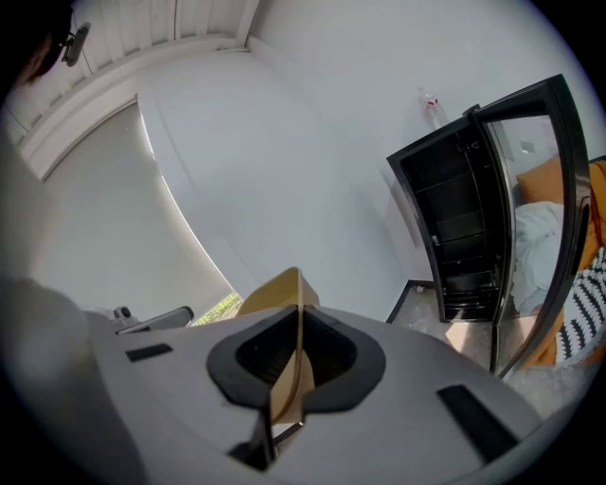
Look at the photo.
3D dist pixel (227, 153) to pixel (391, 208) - 1005 millimetres
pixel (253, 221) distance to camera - 560 millimetres
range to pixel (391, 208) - 868 millimetres
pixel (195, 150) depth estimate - 481 millimetres
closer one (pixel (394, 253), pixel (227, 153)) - pixel (227, 153)
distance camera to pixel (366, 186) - 910 millimetres
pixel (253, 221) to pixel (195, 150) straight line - 427 millimetres
